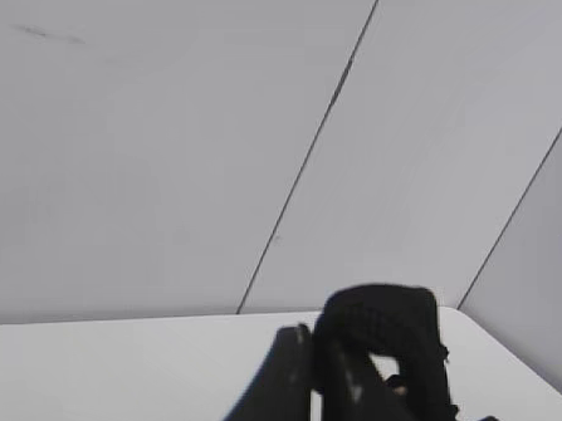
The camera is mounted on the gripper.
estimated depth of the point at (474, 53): 62.8 centimeters
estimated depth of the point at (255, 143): 54.9 centimeters
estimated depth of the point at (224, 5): 46.8 centimeters
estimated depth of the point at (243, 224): 58.9 centimeters
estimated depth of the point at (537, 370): 77.2 centimeters
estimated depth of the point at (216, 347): 56.7 centimeters
